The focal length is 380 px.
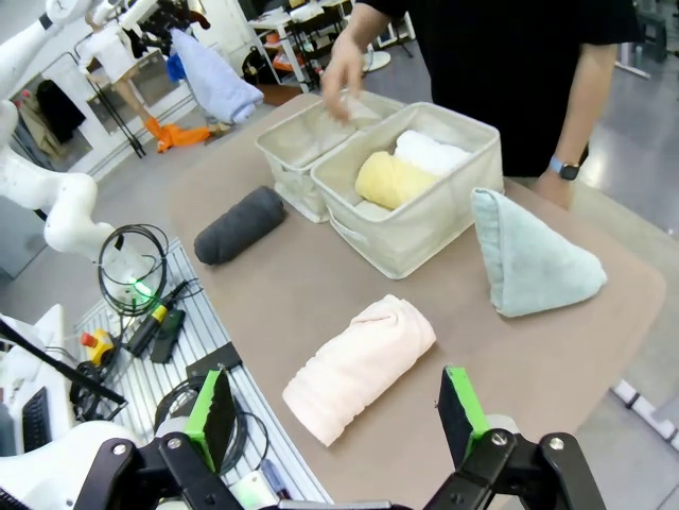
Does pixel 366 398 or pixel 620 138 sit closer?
pixel 366 398

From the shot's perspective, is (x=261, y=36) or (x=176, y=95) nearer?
(x=261, y=36)

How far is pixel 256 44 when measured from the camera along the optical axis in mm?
3764

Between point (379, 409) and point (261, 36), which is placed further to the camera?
point (261, 36)

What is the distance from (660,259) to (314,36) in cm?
302.4

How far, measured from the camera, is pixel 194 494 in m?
0.07

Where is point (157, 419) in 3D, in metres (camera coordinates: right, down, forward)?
(-0.405, 0.345, 0.740)

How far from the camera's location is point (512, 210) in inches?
16.52

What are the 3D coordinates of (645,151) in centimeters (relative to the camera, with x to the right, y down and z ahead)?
(183.8, -67.4, 172.5)

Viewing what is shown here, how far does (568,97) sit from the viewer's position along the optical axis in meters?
0.59

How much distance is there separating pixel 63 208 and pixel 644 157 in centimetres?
267.9

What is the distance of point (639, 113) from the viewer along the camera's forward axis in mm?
1930

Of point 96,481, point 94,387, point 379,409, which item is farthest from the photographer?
point 94,387

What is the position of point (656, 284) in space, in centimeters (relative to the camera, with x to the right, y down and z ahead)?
(49.9, 3.3, 46.2)

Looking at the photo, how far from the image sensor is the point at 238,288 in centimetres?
73.7

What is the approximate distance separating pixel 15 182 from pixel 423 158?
896mm

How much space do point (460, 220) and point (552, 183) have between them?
8.20 inches

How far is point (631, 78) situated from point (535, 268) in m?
3.09

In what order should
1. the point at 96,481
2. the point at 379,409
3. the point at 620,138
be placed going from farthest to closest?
the point at 620,138
the point at 379,409
the point at 96,481

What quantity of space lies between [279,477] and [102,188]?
4111mm

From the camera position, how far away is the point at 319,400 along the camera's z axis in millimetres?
468

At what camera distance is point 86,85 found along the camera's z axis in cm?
317.9

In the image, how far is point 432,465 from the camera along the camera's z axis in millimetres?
436
